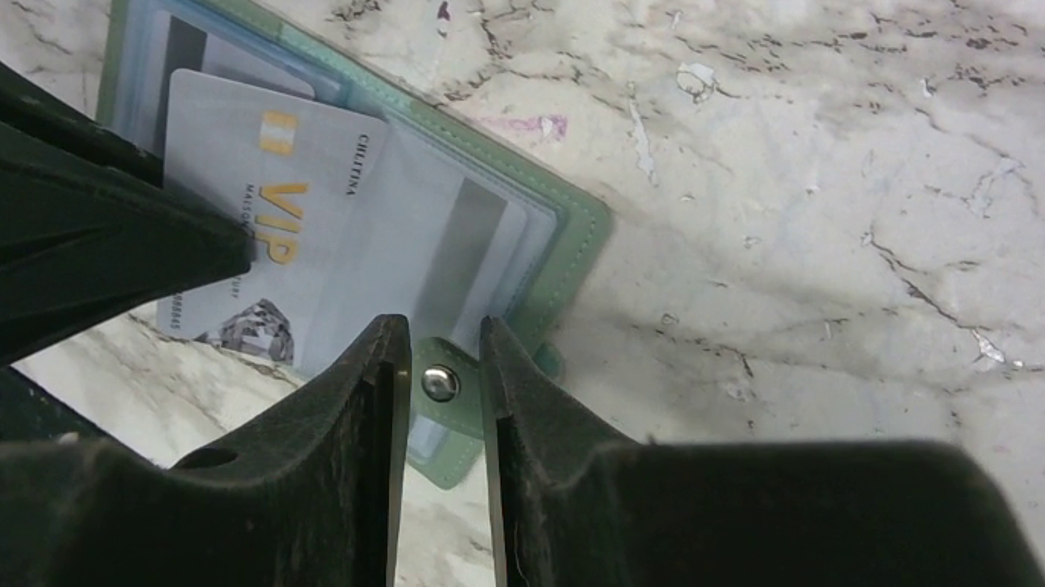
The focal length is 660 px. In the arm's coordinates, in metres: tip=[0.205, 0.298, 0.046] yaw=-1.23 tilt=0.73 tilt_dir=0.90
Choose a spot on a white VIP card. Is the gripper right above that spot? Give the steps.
White VIP card: at (270, 153)
Where the gripper would land: (496, 290)
Error right in the image ≈ -0.058 m
Error up in the image ≈ 0.036 m
Image right, in the arm's axes = (cos(yaw), sin(yaw)) = (cos(-1.23), sin(-1.23)) = (0.334, -0.942)
Image up, in the arm's axes = (-sin(yaw), cos(yaw)) = (0.942, 0.334)
Move = error right × image right + error up × image up = -0.058 × (0.334, -0.942) + 0.036 × (0.942, 0.334) = (0.015, 0.067) m
Target = tip + move = (0.205, 0.298) + (0.015, 0.067) = (0.220, 0.365) m
Length of the move = √(0.015² + 0.067²) = 0.069 m
Lined up (within 0.02 m)? 0.069 ≥ 0.02, so no
